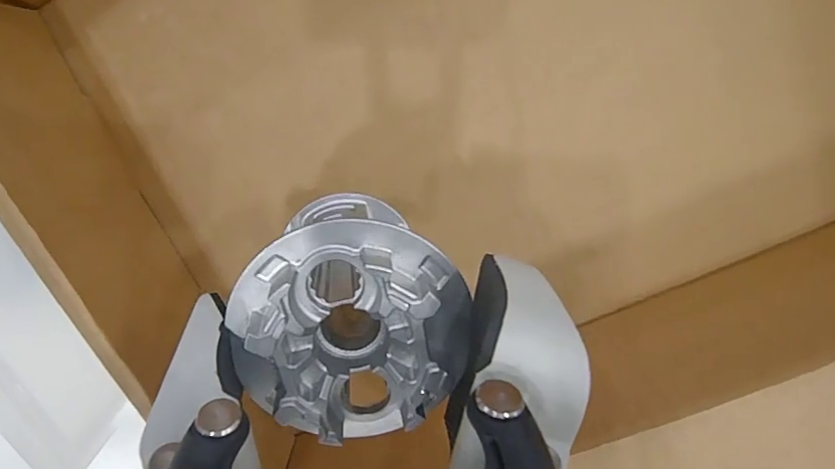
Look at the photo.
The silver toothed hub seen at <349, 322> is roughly 5 cm across.
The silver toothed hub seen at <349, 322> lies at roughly 11 cm from the camera.
